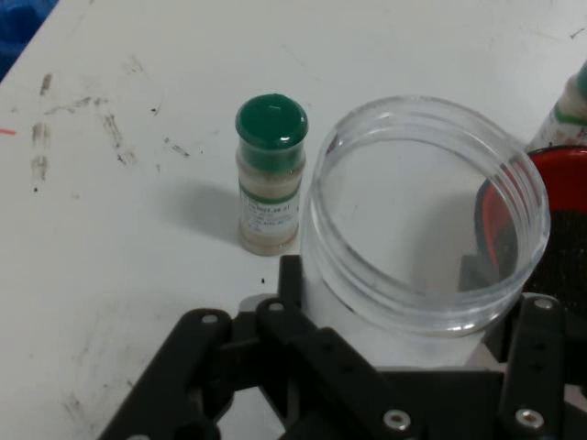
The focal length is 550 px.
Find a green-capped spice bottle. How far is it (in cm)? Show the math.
Pixel: (271, 121)
Edges: (238, 175), (302, 175)
Size in the image = 302 - 238 = 64 px
True size ≈ 3.4 cm
Distance = focal length × true size / size in the image = 550 × 3.4 / 64 = 29.2 cm
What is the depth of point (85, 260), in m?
0.338
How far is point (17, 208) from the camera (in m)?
0.357
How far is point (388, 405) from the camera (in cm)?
9.9
